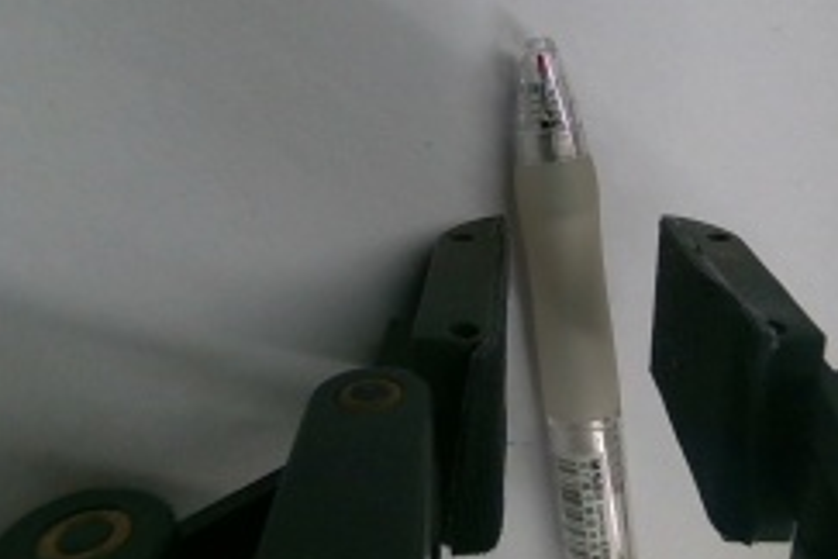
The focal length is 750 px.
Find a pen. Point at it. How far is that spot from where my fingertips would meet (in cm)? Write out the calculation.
Where the fingertips would meet: pixel (595, 326), depth: about 11.4 cm
Pen: pixel (570, 364), depth: about 9.6 cm
Ahead = object depth - fingertip depth = 9.6 - 11.4 = -1.8 cm
Right of the fingertips: about -0.5 cm
Down from the fingertips: about 0.4 cm
Total distance = sqrt(ahead^2 + right^2 + down^2) = sqrt((-1.8)^2 + (-0.5)^2 + 0.4^2) = 1.9 cm
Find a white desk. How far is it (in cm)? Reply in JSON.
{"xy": [150, 70], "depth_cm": 7.9}
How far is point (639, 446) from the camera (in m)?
0.136
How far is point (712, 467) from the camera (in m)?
0.088
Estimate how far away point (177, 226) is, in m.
0.083
